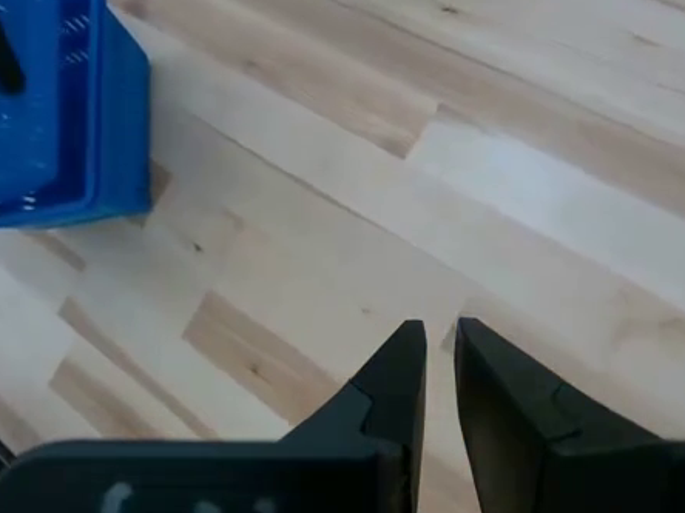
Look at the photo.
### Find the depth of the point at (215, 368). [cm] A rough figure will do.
34 centimeters or so.

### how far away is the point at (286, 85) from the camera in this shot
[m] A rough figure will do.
About 0.36 meters from the camera.

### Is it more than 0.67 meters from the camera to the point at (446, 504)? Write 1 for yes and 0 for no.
0

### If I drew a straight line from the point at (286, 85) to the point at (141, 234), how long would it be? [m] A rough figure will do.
Approximately 0.15 meters.

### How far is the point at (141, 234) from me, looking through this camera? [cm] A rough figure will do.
Depth: 38 centimeters.

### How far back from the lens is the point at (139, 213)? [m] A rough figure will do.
I'd estimate 0.38 meters.

